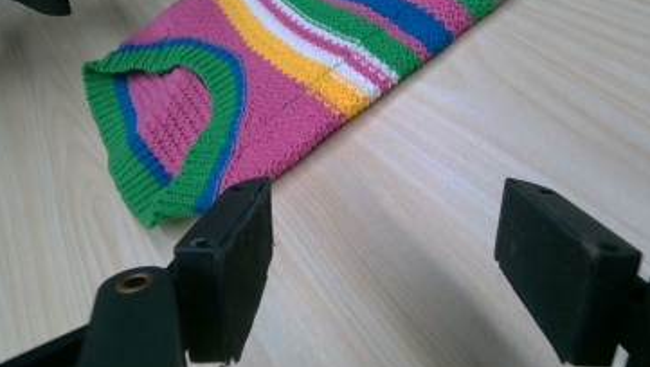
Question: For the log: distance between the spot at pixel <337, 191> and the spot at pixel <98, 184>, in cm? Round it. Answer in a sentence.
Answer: The estimated distance from the spot at pixel <98, 184> to the spot at pixel <337, 191> is 14 centimetres.

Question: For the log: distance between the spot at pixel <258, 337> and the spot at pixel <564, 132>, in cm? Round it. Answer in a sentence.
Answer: The estimated distance from the spot at pixel <564, 132> to the spot at pixel <258, 337> is 14 centimetres.

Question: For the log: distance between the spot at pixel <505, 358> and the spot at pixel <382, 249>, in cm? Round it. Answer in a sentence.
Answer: The estimated distance from the spot at pixel <382, 249> to the spot at pixel <505, 358> is 5 centimetres.

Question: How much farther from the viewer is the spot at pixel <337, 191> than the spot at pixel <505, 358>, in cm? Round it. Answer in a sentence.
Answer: Seen from the camera, the spot at pixel <337, 191> lies further off than the spot at pixel <505, 358> by about 5 centimetres.

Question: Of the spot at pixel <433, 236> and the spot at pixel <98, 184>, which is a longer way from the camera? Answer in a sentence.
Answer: Between the spot at pixel <433, 236> and the spot at pixel <98, 184>, the object deeper in the scene is the spot at pixel <98, 184>.

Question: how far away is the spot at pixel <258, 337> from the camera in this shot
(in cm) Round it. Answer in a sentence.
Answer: The range from the camera to the spot at pixel <258, 337> is 15 centimetres.

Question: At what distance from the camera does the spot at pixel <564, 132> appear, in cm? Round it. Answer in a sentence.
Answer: From where the picture was taken, the spot at pixel <564, 132> is about 14 centimetres away.

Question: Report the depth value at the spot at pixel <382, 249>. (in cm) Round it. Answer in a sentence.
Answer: The distance between the camera and the spot at pixel <382, 249> comes out to 15 centimetres.

